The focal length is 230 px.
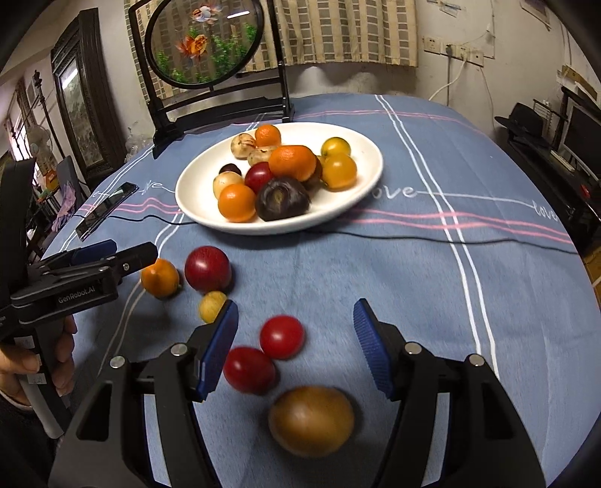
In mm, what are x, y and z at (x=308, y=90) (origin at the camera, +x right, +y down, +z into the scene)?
(51, -746, 937)

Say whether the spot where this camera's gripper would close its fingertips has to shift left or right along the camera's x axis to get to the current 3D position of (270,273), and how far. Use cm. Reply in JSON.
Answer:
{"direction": "left", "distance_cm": 2.3}

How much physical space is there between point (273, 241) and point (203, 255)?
68 mm

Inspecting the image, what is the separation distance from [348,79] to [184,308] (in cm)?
113.1

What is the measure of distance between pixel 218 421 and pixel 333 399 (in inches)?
3.14

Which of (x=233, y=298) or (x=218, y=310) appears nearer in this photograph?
(x=218, y=310)

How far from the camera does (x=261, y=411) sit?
4.57 inches

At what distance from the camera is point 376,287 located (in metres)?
0.17

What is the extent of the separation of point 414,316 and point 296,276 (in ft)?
0.32

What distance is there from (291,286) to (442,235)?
14.4 centimetres

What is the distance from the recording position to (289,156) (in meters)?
0.20

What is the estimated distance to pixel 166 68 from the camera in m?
0.37

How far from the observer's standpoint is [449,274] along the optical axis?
0.517ft

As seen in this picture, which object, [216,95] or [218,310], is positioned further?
[216,95]

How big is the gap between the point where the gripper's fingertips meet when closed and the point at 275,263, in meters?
0.07

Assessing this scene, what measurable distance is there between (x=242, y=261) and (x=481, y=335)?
0.685 feet

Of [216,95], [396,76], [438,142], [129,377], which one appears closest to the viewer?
[129,377]

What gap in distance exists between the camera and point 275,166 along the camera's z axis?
0.675 feet

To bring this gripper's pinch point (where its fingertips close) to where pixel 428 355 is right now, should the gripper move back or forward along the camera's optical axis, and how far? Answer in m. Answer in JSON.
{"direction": "back", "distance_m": 0.062}

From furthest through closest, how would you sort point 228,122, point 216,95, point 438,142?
point 228,122, point 216,95, point 438,142

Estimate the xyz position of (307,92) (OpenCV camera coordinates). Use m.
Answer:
(0.050, -0.741, 0.947)

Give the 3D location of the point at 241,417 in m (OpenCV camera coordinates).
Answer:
(-0.036, 0.110, 0.114)

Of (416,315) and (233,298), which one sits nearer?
(416,315)

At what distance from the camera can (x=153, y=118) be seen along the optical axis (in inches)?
17.35

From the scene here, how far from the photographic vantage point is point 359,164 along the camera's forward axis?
27.2 cm

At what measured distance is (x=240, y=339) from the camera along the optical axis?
153 millimetres

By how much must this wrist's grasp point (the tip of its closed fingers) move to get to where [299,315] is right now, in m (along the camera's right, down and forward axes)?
(0.001, 0.014, 0.032)
